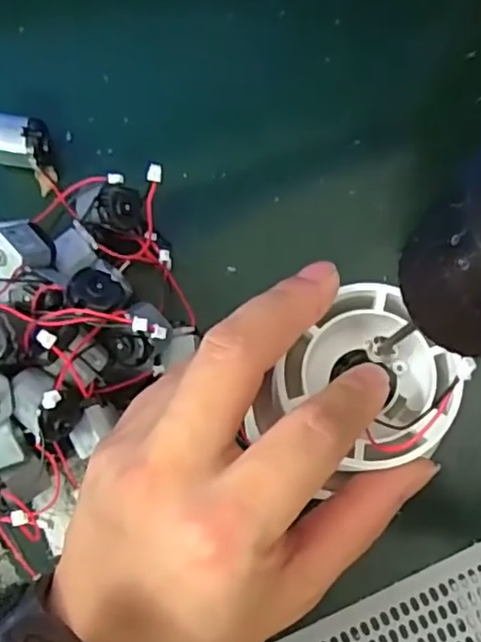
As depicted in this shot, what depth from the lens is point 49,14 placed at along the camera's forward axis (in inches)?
12.43

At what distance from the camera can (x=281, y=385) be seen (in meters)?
0.186

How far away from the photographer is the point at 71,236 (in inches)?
10.70

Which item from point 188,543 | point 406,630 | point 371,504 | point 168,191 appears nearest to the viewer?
point 188,543

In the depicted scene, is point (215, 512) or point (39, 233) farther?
point (39, 233)

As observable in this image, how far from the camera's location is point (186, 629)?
0.518ft

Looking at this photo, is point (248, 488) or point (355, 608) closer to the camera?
point (248, 488)

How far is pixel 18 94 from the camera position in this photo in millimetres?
306

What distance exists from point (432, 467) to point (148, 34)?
235mm

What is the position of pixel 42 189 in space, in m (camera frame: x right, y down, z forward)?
(-0.083, -0.052, 0.293)

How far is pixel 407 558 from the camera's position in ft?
0.818

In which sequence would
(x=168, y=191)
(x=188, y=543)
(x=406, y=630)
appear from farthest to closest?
(x=168, y=191)
(x=406, y=630)
(x=188, y=543)

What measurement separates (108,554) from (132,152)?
18.7 cm

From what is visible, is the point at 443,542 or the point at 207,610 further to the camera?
the point at 443,542

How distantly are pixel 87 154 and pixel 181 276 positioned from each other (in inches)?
2.66

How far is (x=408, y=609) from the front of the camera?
0.804ft

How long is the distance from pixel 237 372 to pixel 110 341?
0.292 ft

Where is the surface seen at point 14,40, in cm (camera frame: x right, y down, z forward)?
(-9.6, -11.6, 31.2)

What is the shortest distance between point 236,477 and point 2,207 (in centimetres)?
19.1

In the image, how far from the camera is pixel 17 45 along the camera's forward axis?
31.2 centimetres

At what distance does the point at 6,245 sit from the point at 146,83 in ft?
0.356

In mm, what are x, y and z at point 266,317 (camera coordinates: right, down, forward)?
(7, 0, 172)

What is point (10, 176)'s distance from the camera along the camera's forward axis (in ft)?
0.971
